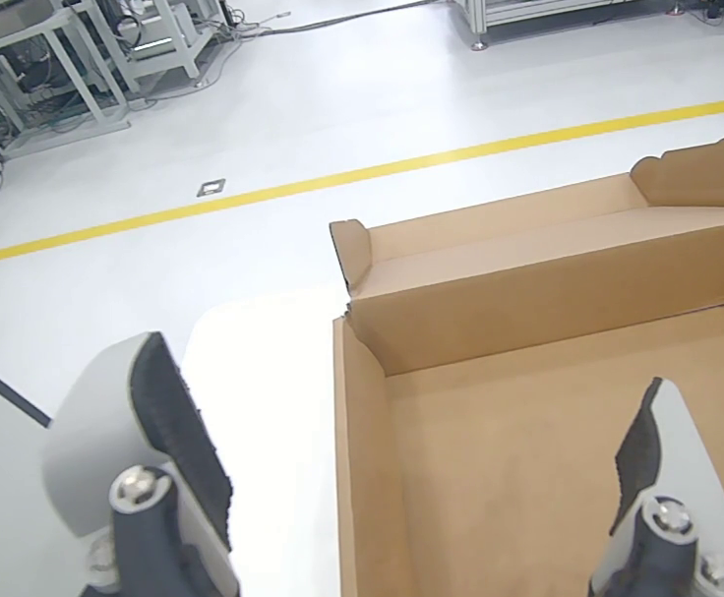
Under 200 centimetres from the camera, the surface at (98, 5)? no
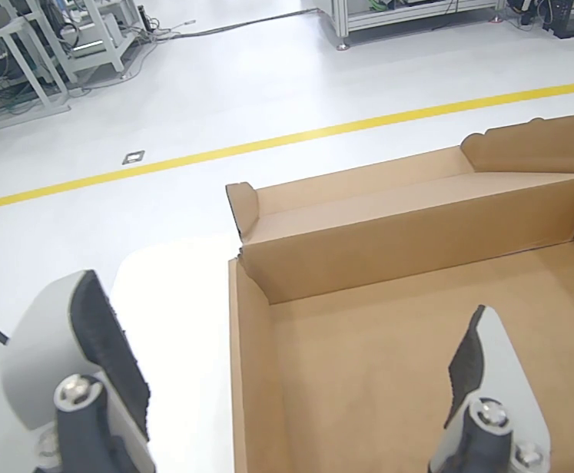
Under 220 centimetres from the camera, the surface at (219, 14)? no
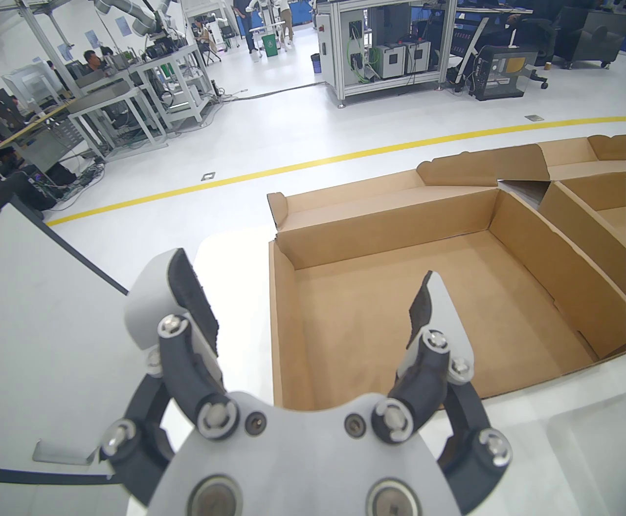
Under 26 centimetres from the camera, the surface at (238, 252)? no
